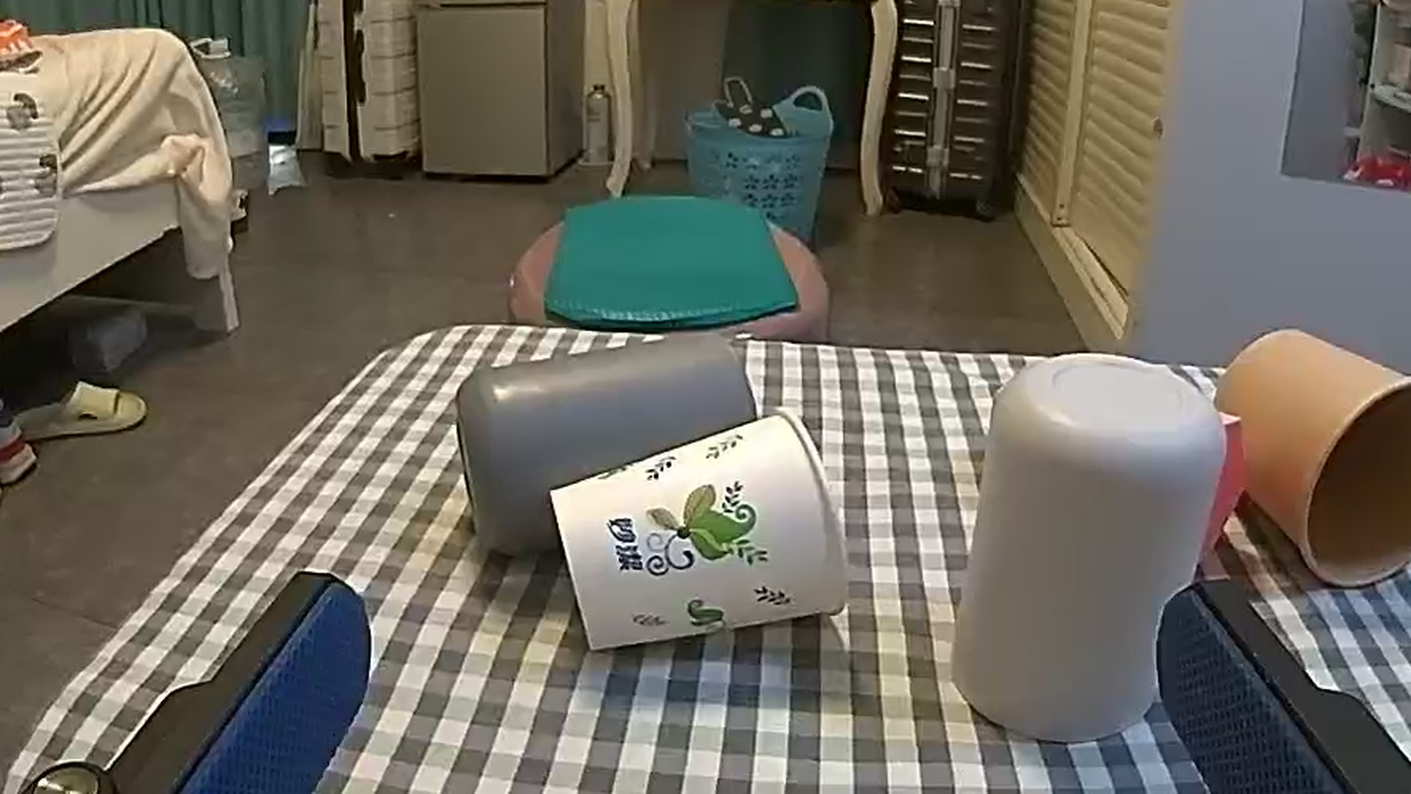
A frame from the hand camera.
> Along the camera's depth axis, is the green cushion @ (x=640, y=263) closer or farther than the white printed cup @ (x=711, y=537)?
farther
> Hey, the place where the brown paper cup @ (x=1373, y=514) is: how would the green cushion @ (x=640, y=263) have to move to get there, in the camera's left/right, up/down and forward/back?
right 35.0 centimetres, down 12.2 centimetres and back 42.1 centimetres
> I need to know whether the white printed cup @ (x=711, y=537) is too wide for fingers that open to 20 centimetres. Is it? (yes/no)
no
